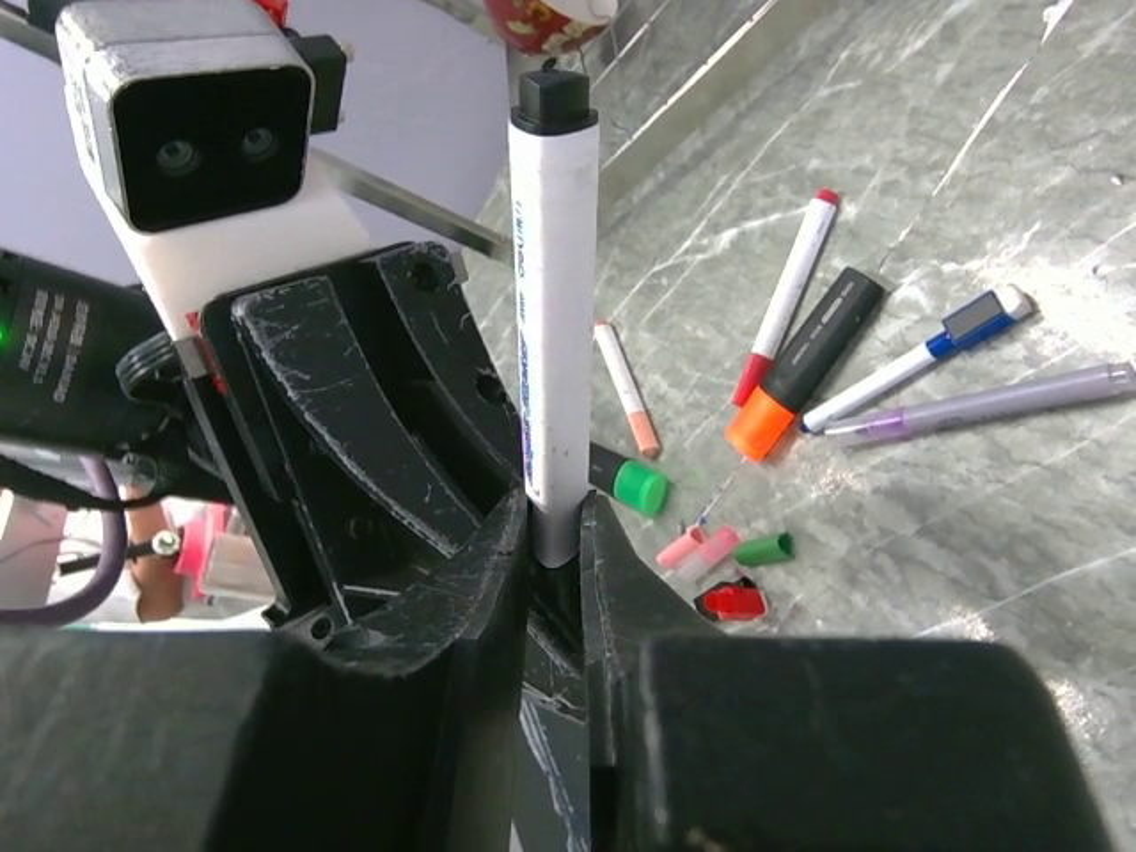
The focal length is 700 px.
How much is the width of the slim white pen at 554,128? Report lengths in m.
Approx. 0.013 m.
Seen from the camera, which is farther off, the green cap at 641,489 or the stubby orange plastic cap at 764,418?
The green cap.
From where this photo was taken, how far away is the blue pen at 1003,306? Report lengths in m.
Approx. 0.276 m.
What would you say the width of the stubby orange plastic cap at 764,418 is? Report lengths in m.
Approx. 0.025 m.
